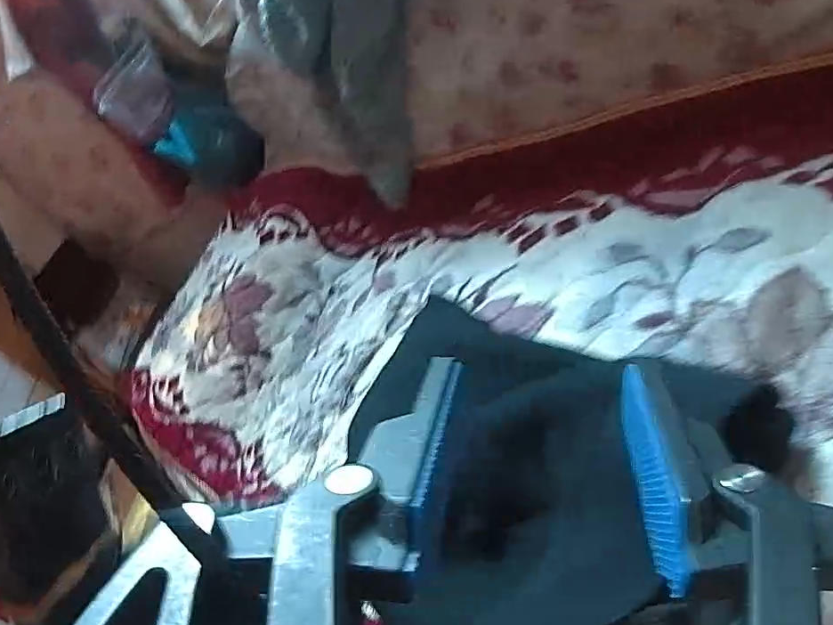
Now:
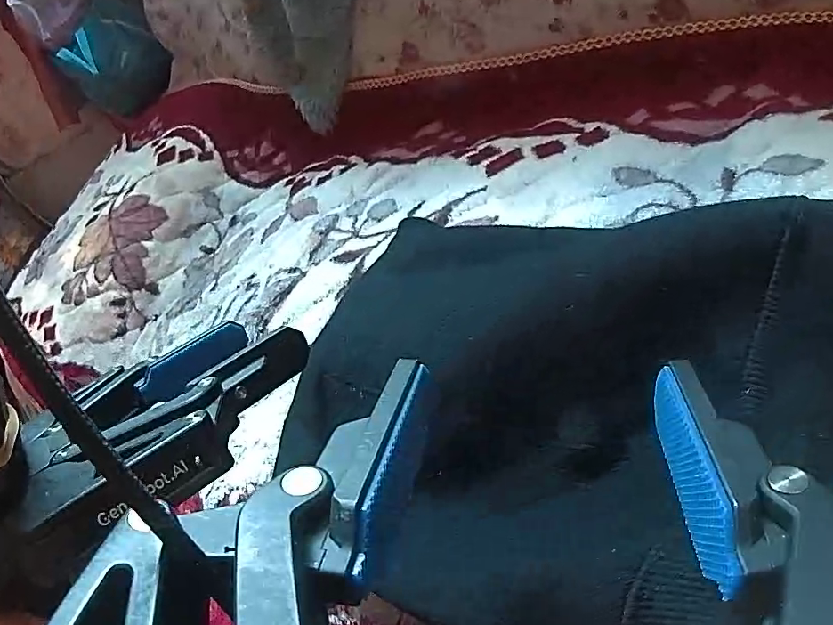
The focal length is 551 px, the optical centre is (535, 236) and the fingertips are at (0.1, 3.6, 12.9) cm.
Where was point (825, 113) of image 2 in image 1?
[790, 174]
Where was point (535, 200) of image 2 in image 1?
[549, 278]
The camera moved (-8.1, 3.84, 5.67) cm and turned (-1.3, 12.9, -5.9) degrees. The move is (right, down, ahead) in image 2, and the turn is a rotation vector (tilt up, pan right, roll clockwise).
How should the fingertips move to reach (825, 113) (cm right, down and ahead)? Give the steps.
In image 1: (790, 174)
Lens distortion: too large to triangulate
Depth by eye ≈ 28.2 cm
Right of the camera ≈ 16.8 cm
Down from the camera ≈ -7.1 cm
From the fingertips = (right, down, depth) − fingertips = (16.8, -7.1, 28.2) − (0.1, 3.6, 12.9) = (16.7, -10.7, 15.3) cm
Between the fingers? no
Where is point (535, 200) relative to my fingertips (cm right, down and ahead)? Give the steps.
In image 1: (549, 278)
Lens distortion: small
Corrected for the turn = (549, 278) rotated by (1.3, -12.9, 5.9) degrees = (420, 261)
Parallax in x = 420 − 535 = -115 px
Pixels from centre = 420 − 535 = -115 px
Depth = (focal length × move right − pixels from centre × move ahead) / parallax = (551 × (-8.1) − (-115) × 5.67) / (-115) = (-4463.1 − (-652.05)) / (-115) = -3811.05 / (-115) = 33.1 cm
Right of the camera = (x − centre x) × depth / focal length = (535 − 535) × 33.1 / 551 = 0.0 cm
Down from the camera = (y − centre y) × depth / focal length = (200 − 236) × 33.1 / 551 = -2.2 cm
From the fingertips = (right, down, depth) − fingertips = (0.0, -2.2, 33.1) − (0.1, 3.6, 12.9) = (-0.1, -5.8, 20.2) cm
Between the fingers? no
